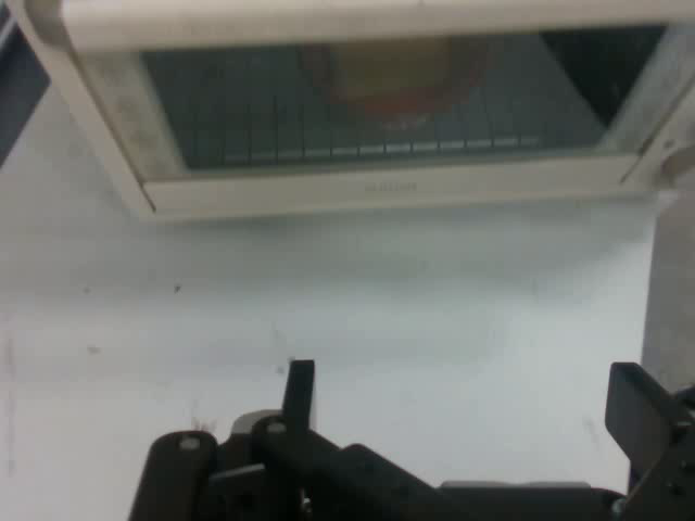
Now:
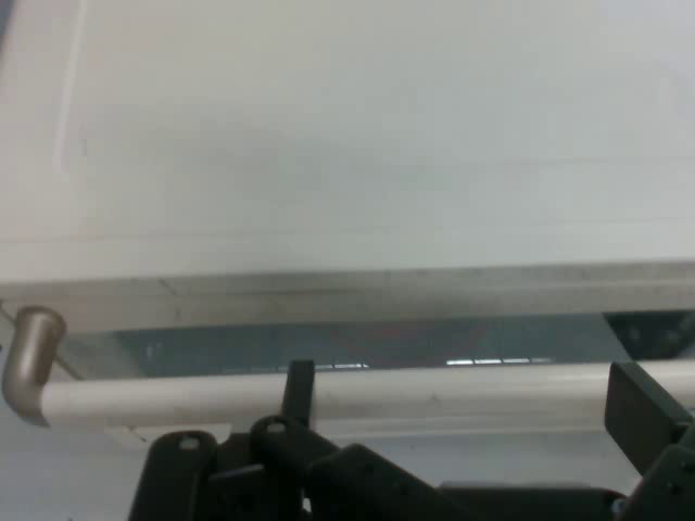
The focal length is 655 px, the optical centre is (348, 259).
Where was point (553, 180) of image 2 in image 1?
out of view
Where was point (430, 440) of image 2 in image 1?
[422, 214]
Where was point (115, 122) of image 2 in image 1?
out of view
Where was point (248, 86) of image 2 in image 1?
out of view
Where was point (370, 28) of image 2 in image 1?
out of view
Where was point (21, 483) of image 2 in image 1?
[36, 259]
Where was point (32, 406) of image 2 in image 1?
[52, 17]
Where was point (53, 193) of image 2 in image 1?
out of view
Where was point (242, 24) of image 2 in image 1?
out of view
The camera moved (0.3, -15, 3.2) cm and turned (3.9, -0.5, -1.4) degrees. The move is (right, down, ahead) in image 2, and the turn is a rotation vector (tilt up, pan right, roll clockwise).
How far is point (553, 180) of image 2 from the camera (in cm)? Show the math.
Match in image 1: out of view, so can't triangulate
Estimated depth ≈ 30.4 cm
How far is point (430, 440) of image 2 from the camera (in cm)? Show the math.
Match in image 1: (422, 214)
Lens distortion: small
Corrected for the turn = (422, 214) rotated by (-3.9, 0.5, 1.4) degrees = (428, 261)
Disparity in y = 261 - 440 = -179 px
Pixels from centre = 261 - 259 = 2 px
Depth = (focal length · move down - pixels from centre · move ahead) / disparity = (655 · (-15) - 2 · 3.2) / (-179) = (-9825 - 6.4) / (-179) = -9831.4 / (-179) = 54.9 cm
